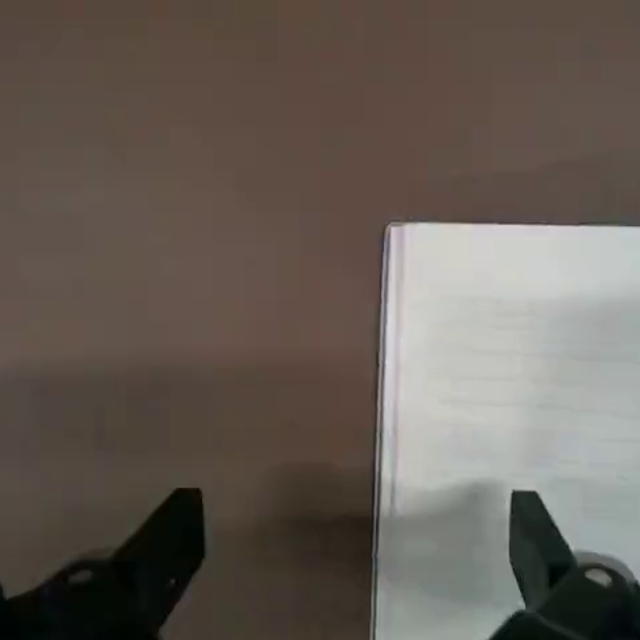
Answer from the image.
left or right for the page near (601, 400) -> Right, that's it.
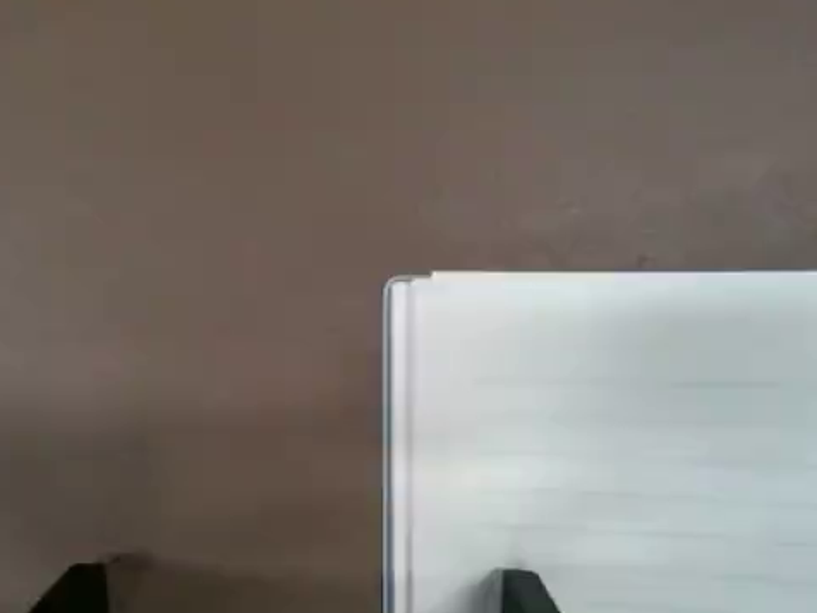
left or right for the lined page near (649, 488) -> Right, that's it.
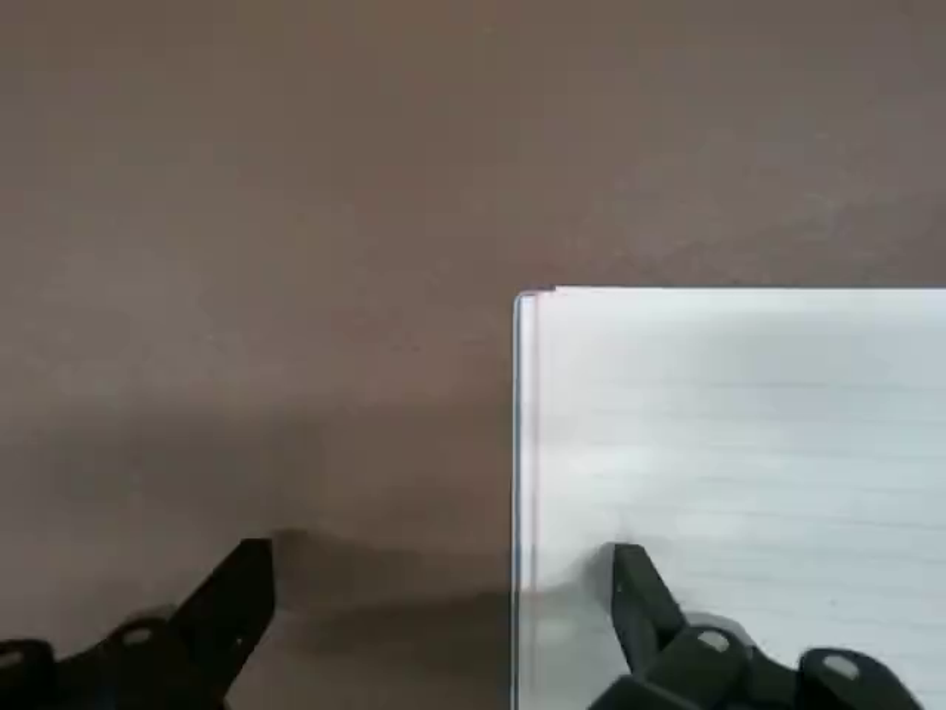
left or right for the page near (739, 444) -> Right, that's it.
